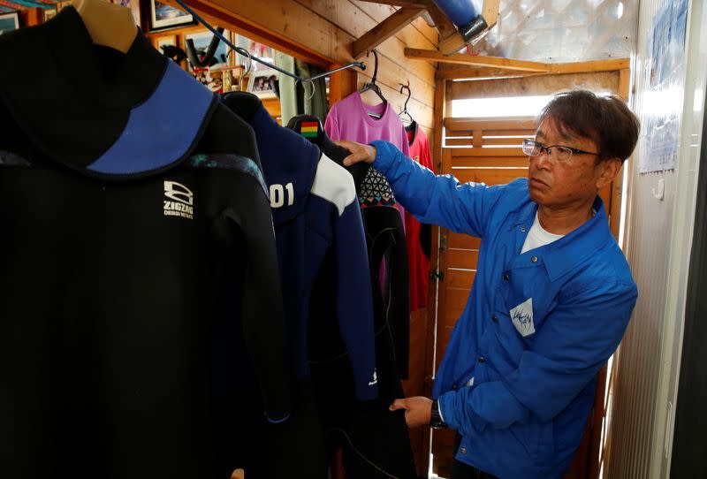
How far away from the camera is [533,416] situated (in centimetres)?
126

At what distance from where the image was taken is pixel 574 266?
118 centimetres

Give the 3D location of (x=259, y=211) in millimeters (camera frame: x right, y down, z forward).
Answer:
(-173, -51, 828)

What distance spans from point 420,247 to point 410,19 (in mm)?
1226

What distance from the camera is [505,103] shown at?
294 cm

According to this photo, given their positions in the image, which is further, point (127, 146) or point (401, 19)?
point (401, 19)

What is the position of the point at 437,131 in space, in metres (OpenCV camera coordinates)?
(0.57, -0.73, 3.03)

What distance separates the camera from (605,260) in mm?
1160

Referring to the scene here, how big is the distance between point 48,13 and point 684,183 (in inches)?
146

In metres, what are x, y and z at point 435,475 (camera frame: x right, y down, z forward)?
(0.59, 1.69, 3.22)

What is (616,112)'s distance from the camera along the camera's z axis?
116 centimetres

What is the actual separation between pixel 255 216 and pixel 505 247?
0.82 metres

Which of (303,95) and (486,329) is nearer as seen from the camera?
(486,329)

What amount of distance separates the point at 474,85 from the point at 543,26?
51 cm

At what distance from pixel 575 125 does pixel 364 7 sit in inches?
47.9

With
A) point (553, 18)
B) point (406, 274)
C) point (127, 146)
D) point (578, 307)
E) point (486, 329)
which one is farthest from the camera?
point (553, 18)

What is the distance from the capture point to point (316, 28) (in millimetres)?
1593

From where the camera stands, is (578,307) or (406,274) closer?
(578,307)

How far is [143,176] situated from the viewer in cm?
72

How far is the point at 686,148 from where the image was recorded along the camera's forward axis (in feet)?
2.80

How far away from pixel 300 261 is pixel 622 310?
0.81 meters

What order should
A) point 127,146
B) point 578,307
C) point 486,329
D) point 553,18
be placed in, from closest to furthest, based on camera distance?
point 127,146
point 578,307
point 486,329
point 553,18

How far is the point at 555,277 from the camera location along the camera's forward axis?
1191 mm
